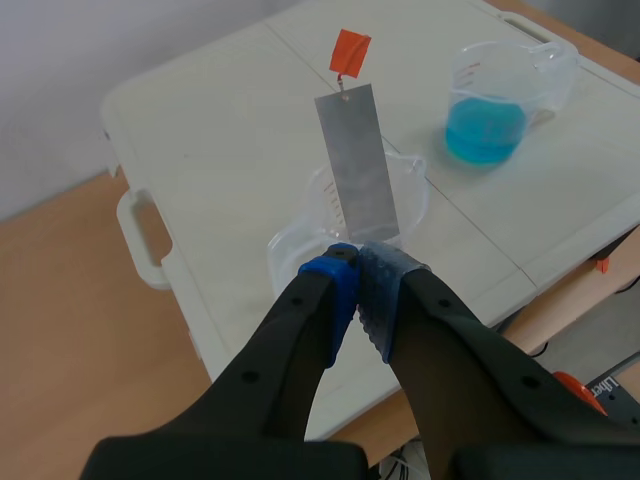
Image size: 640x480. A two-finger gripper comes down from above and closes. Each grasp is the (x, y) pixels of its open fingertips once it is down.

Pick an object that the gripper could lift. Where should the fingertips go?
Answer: [[317, 70], [387, 78]]

